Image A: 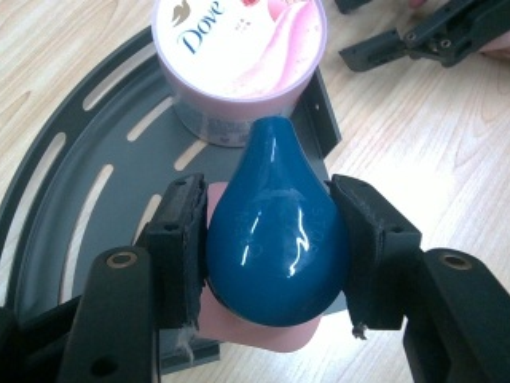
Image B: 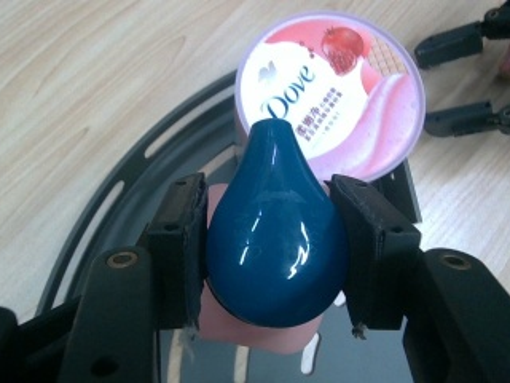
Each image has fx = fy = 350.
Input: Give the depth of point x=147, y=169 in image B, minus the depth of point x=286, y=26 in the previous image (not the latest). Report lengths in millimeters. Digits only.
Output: 35
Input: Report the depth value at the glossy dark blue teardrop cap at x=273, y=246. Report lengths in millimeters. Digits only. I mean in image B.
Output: 87
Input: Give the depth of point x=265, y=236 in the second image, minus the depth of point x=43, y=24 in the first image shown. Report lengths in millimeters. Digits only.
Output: -166
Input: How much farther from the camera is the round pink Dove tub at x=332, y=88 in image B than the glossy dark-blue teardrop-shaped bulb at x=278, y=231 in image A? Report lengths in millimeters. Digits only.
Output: 88
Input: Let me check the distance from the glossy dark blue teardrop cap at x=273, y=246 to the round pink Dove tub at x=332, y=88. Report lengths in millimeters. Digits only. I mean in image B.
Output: 116
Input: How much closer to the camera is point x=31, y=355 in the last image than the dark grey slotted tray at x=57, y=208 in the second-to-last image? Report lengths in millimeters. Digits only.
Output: 163
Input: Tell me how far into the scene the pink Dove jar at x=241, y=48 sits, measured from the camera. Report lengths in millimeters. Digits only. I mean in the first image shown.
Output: 185
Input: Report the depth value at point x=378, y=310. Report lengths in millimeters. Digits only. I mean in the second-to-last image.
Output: 81
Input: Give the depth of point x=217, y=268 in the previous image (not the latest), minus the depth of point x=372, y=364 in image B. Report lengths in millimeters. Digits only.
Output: -124
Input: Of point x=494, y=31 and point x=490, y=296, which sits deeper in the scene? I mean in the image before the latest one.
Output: point x=494, y=31
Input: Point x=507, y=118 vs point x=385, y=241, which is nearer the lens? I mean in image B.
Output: point x=385, y=241
